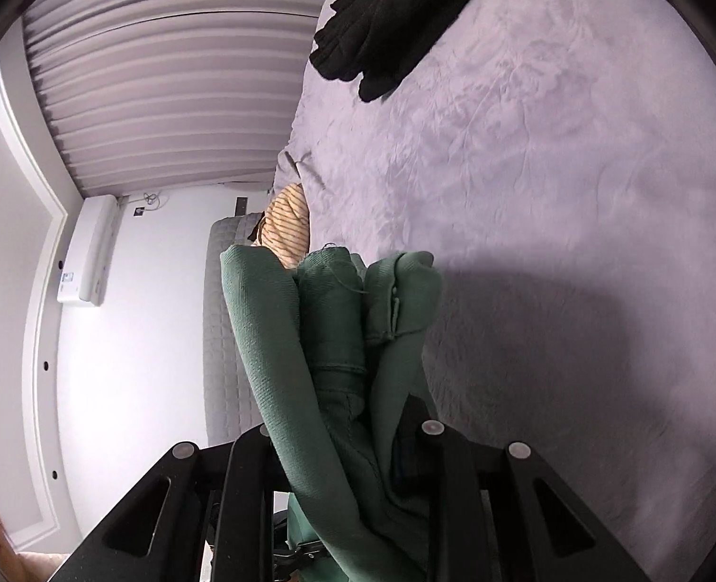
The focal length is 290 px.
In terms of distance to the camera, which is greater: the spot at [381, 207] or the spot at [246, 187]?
spot at [246, 187]

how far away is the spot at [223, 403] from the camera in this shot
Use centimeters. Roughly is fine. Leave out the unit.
135

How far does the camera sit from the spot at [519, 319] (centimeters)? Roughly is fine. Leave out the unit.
16

